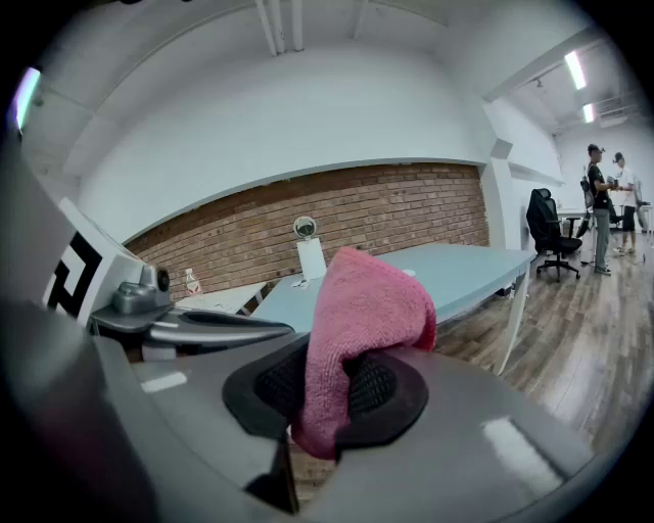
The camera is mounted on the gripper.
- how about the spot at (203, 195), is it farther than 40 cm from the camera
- Yes
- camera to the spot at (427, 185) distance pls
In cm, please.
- Close to 107.8 cm.
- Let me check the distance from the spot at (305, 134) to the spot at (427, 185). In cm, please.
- ~101.3 cm
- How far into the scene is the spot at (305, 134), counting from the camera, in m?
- Depth: 0.843 m.
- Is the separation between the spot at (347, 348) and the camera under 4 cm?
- No
